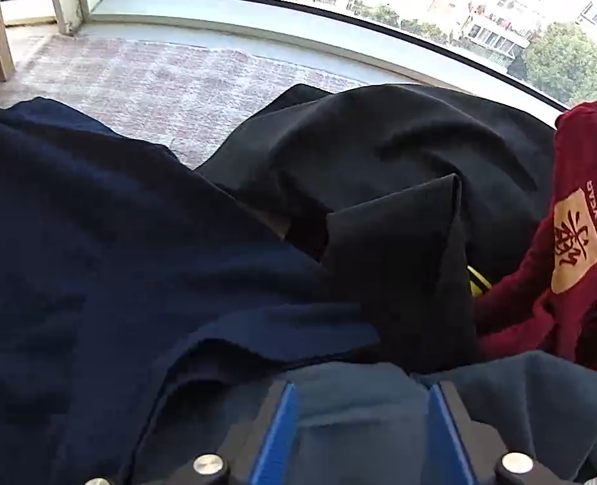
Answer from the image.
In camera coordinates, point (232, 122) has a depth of 311 millimeters.
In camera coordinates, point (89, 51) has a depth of 336 millimeters.
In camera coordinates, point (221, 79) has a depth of 333 millimeters.
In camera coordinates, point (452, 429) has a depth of 80 millimeters.
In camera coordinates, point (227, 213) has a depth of 202 millimeters.
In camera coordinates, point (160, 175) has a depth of 208 millimeters.
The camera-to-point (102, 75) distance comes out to 323 millimeters.
